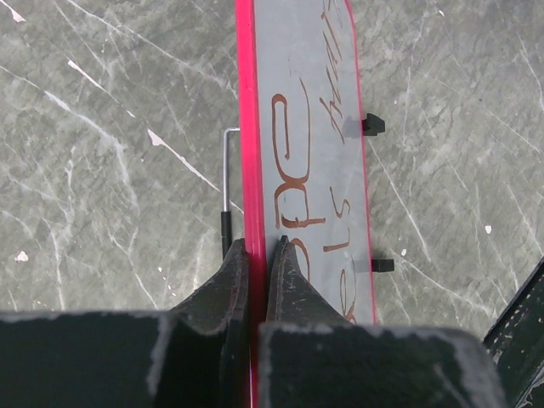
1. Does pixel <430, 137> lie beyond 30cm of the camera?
Yes.
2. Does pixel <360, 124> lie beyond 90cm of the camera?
No.
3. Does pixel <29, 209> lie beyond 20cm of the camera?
Yes.
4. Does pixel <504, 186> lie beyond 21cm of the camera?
Yes.
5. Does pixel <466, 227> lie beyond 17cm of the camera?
Yes.
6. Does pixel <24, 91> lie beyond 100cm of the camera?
No.
